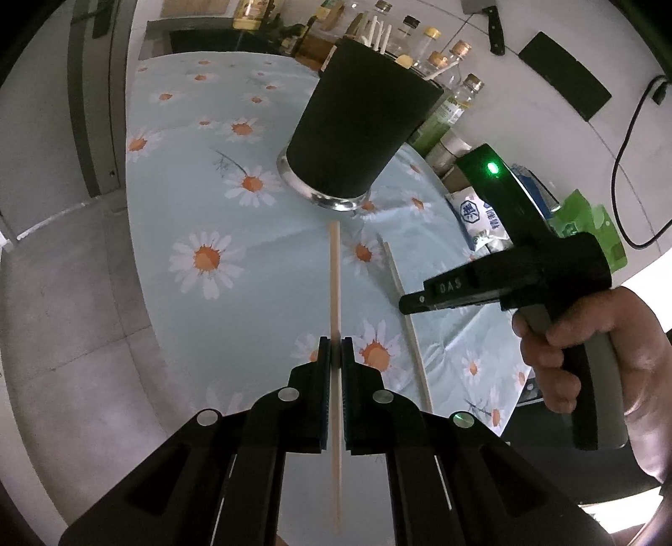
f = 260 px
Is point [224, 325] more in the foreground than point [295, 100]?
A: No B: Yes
B
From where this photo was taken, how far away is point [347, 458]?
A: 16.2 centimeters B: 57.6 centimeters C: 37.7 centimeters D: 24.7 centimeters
A
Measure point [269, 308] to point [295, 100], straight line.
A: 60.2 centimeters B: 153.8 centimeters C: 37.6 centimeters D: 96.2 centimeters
C
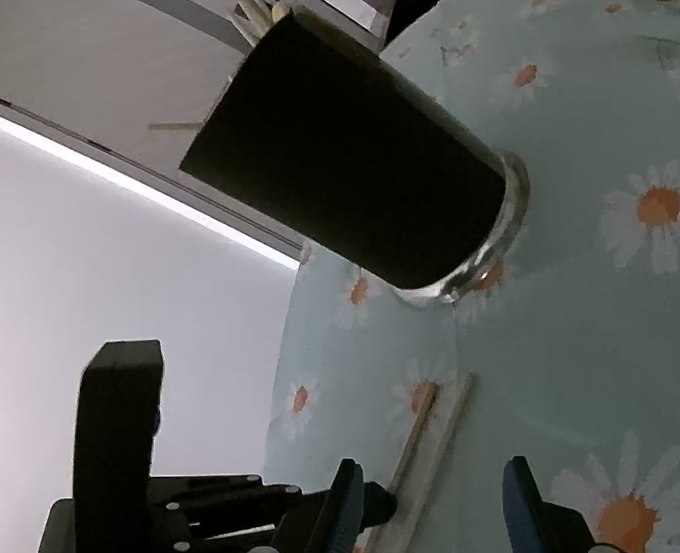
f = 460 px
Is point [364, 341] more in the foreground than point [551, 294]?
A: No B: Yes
A
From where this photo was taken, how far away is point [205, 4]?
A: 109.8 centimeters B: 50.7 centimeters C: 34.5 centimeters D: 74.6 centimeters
A
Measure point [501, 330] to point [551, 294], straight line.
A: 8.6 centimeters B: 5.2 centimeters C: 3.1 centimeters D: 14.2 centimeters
C
